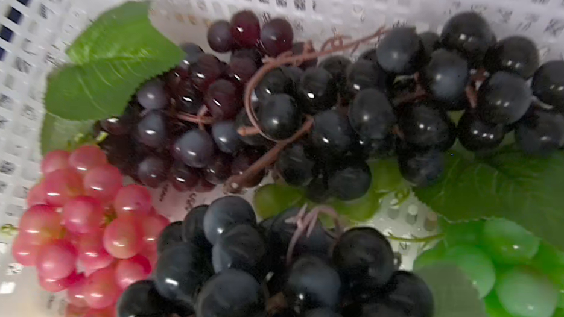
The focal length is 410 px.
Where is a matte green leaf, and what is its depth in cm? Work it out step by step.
Pixel: (120, 52)
Endpoints: (53, 113), (153, 26)
Size in pixels = √((153 - 53)² + (113 - 26)²) = 133 px
Actual size ≈ 6.6 cm
Depth = focal length × actual size / size in pixels = 410 × 6.6 / 133 = 20.3 cm
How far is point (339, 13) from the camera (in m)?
0.21
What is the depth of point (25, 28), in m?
0.22
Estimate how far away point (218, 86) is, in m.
0.20
